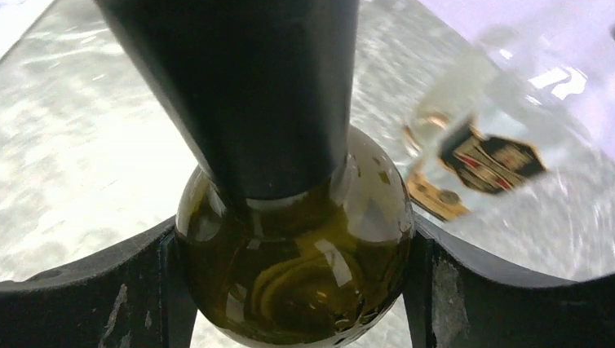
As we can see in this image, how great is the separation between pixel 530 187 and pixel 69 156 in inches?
20.70

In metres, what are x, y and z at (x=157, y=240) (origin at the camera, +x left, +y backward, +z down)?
(0.043, -0.102, 0.019)

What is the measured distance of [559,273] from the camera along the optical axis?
40.9 cm

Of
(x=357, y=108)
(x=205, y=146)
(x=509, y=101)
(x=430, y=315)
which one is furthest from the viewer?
(x=357, y=108)

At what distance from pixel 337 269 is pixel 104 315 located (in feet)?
0.179

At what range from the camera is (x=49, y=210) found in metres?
0.278

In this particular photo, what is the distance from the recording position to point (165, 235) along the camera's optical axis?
108mm

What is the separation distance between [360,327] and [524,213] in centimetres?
42.0

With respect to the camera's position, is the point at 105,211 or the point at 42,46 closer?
the point at 105,211

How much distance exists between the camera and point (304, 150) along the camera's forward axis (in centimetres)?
7.1

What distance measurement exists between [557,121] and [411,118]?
0.229m

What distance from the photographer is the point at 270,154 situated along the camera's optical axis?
0.225 feet

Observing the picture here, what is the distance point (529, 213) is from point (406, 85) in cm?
23.0

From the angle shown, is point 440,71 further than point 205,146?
Yes

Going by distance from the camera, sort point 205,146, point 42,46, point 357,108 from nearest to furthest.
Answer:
point 205,146 < point 42,46 < point 357,108

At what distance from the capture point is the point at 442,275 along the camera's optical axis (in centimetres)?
8.7

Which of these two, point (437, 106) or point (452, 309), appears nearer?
point (452, 309)

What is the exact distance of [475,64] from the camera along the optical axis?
1.738 ft

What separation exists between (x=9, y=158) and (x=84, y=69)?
0.350 feet

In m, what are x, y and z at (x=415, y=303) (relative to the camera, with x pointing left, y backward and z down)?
(-0.034, -0.112, 0.041)

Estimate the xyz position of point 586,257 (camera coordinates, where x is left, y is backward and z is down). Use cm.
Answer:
(-35.4, -43.6, 10.7)

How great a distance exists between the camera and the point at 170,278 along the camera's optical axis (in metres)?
0.106

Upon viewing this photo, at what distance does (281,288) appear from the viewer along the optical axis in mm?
93
